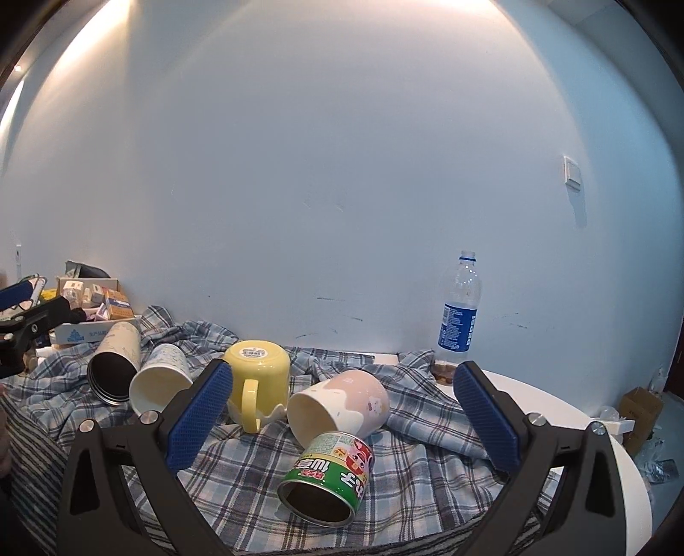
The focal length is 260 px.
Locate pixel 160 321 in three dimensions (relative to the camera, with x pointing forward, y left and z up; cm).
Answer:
(47.9, 40.0, -7.9)

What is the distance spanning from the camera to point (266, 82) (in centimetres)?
45.2

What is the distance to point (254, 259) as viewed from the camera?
521mm

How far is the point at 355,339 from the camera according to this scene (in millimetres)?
558

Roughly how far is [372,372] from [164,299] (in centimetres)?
49.3

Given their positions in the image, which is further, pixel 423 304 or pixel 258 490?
pixel 423 304

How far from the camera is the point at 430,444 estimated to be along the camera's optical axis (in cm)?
26.4

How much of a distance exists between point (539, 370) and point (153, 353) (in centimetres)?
93.5

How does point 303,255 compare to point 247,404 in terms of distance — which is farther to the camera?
point 303,255

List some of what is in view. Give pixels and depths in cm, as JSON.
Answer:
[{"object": "plaid cloth", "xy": [240, 479], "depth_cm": 19.2}, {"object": "pink cup", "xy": [342, 406], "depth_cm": 23.4}, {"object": "green can", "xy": [327, 479], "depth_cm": 15.3}, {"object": "bottle", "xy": [460, 316], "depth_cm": 41.5}, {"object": "yellow mug", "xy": [257, 381], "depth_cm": 26.5}]

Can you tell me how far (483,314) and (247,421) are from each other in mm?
553

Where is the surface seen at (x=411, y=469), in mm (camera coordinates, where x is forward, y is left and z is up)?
(222, -75, -195)

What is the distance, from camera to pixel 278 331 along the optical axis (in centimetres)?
54.8

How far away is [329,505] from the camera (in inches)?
6.74

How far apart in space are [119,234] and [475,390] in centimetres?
75.9

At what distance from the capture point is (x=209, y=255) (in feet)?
1.685

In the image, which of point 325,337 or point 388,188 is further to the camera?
point 325,337

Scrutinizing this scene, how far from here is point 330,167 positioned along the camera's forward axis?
497 mm
